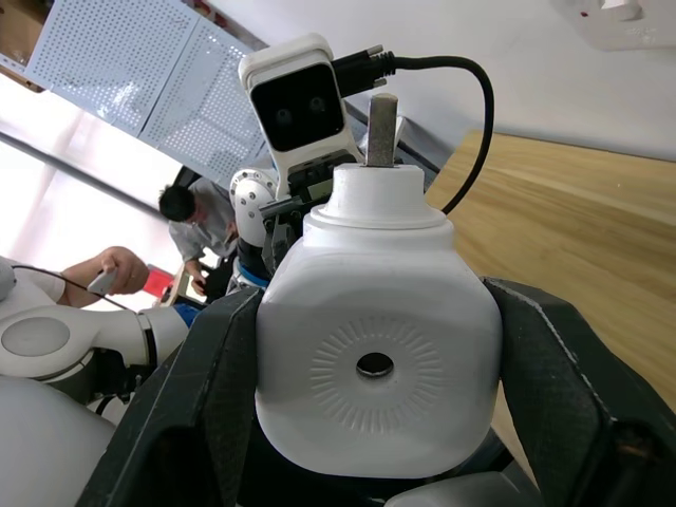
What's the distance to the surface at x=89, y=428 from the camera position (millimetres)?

261 mm

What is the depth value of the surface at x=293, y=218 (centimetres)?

21.2 cm

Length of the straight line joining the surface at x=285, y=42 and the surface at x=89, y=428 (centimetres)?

26.0 cm

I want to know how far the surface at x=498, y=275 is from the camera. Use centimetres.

46.9 cm

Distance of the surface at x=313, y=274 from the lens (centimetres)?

8.4 cm

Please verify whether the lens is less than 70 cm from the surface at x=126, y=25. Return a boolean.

False

